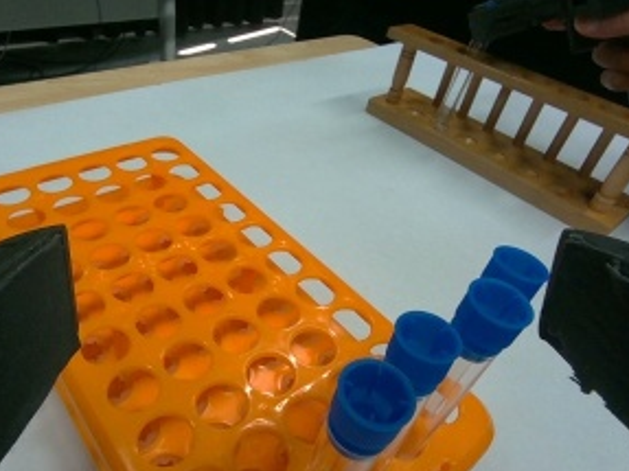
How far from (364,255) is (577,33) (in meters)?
0.227

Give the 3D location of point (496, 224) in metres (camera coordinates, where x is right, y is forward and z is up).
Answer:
(0.137, 0.379, 0.009)

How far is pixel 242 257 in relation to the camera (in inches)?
8.84

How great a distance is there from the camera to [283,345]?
0.629 ft

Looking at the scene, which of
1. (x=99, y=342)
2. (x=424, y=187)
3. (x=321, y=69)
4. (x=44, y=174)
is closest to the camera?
(x=99, y=342)

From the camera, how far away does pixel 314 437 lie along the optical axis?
168mm

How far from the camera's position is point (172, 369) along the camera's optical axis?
0.586ft

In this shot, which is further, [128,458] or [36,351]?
[128,458]

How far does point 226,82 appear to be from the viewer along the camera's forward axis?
49.5 centimetres

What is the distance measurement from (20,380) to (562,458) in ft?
0.806

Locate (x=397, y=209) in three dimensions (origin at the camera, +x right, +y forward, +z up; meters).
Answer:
(0.062, 0.370, 0.020)

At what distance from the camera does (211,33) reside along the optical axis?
2.400 meters

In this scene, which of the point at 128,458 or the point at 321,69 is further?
the point at 321,69

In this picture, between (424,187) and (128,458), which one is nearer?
(128,458)

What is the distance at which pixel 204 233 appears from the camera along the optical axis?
0.786 feet

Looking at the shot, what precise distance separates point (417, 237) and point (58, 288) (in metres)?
0.295

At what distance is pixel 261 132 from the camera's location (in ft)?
1.394

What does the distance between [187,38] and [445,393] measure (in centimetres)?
249.9

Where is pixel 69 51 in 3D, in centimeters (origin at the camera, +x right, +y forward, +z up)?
(-106.6, 194.5, 80.1)

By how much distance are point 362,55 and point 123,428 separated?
1.900 ft

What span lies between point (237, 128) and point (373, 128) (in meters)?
0.136

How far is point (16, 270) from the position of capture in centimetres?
6.6

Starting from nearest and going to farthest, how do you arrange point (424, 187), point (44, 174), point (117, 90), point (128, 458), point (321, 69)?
point (128, 458) → point (44, 174) → point (424, 187) → point (117, 90) → point (321, 69)
